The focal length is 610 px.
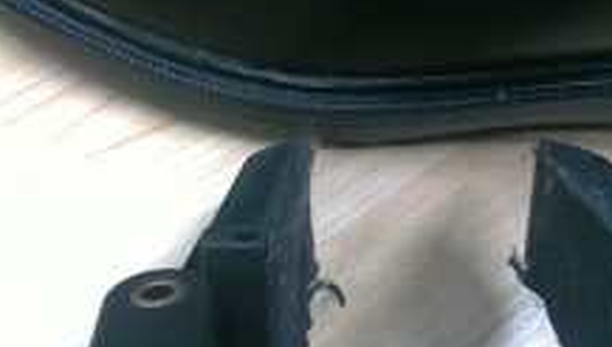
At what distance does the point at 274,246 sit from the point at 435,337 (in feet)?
0.203

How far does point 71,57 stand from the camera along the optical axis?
13.7cm

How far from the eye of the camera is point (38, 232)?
0.416ft

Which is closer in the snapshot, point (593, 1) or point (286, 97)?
point (593, 1)

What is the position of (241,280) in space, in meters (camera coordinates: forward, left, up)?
(0.072, 0.007, -0.012)

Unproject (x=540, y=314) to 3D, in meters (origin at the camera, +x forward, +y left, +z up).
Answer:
(0.123, -0.049, -0.029)

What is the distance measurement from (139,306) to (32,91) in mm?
88

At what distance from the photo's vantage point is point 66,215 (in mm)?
128

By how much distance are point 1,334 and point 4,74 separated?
0.187ft

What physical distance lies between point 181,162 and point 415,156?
2.02 inches

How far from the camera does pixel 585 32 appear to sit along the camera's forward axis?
105mm

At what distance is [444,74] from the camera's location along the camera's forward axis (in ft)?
0.392

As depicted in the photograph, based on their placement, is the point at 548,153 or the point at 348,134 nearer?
the point at 548,153

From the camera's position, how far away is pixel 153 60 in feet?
0.422

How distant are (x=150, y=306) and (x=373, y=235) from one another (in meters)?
0.069

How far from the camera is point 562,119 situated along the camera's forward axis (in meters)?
0.124

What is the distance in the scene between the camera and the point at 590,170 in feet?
0.283

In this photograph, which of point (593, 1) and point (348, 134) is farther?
point (348, 134)

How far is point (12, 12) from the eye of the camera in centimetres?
13.1

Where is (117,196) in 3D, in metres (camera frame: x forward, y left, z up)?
(0.129, 0.038, -0.005)

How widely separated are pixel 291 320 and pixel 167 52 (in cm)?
7.0
